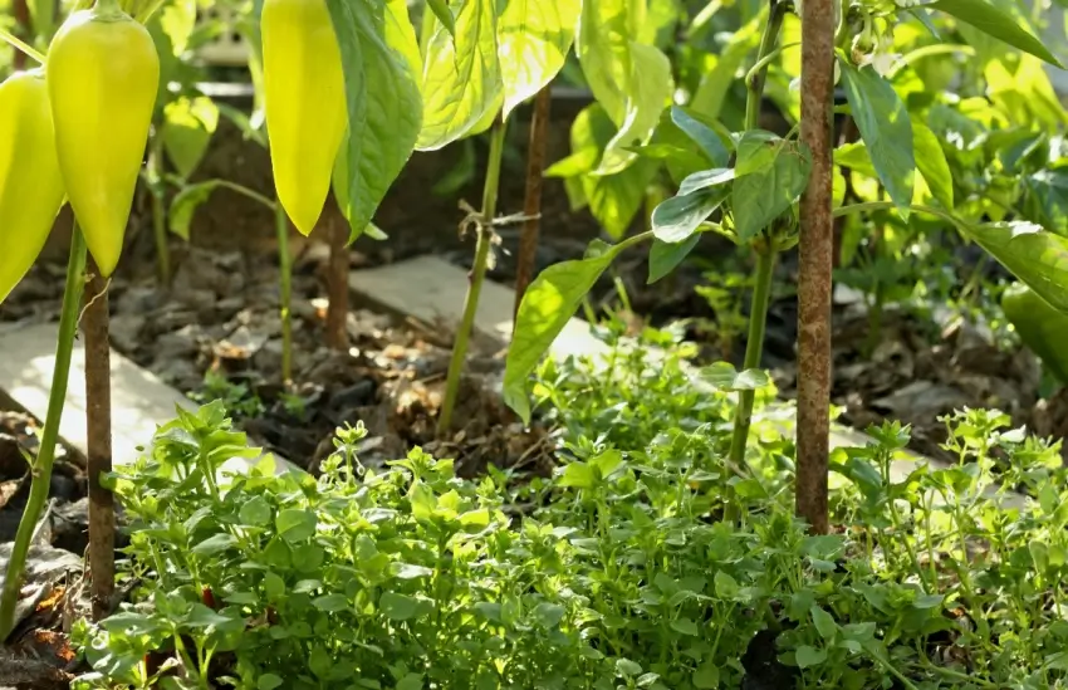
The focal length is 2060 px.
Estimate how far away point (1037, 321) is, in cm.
126.4
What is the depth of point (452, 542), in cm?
93.6
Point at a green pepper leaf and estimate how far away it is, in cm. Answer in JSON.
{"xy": [882, 131], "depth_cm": 96.3}
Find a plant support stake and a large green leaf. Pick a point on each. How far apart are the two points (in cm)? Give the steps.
Plant support stake: pixel (99, 440), depth ~ 97.9 cm
Large green leaf: pixel (547, 319), depth ~ 104.8 cm
Gap across the image ~ 22.0 cm
Depth gap = 104.8 - 97.9 = 6.9 cm
Total distance = sqrt(gap across the image**2 + depth gap**2) = sqrt(22.0**2 + 6.9**2) = 23.1 cm
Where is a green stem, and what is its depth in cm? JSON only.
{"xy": [475, 277], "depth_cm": 128.1}
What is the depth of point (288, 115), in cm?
80.7
